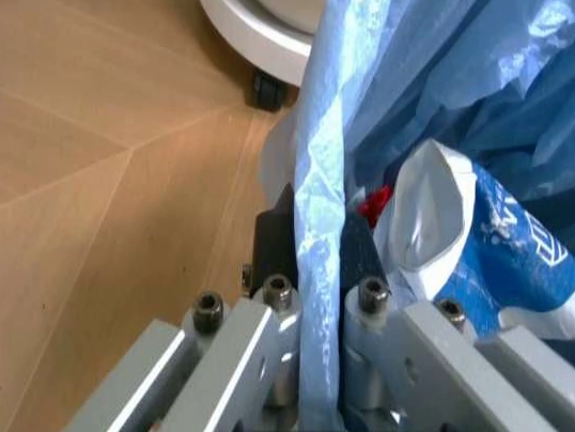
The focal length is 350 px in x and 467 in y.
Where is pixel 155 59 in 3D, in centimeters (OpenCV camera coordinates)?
(-19.3, -17.2, 49.4)

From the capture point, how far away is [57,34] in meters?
0.474

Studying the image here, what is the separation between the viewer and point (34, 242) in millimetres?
388

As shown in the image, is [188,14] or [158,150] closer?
[158,150]

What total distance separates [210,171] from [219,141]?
1.47 inches

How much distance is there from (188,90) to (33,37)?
0.729 feet

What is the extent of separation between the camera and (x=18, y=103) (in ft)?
1.419

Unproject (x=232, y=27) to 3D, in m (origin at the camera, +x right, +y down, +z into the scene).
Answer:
(-0.072, -0.184, 0.441)

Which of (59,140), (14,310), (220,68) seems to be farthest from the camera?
(220,68)

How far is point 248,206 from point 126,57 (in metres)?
0.246

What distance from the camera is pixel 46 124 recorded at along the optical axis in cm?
43.2

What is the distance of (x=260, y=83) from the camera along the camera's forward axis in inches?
18.71

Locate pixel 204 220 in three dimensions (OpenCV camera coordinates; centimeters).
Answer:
(-10.5, 0.4, 43.3)

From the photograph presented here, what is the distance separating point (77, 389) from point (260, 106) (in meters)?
0.339

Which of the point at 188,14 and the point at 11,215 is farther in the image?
the point at 188,14

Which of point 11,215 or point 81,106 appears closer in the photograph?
point 11,215

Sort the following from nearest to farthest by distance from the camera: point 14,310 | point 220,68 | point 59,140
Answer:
1. point 14,310
2. point 59,140
3. point 220,68

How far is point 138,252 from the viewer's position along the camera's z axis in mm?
407

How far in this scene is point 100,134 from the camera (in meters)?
0.443

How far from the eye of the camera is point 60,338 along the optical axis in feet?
1.194

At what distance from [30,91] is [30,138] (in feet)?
0.183

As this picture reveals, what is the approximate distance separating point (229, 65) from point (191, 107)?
3.14 inches

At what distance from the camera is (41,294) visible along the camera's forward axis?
14.68 inches
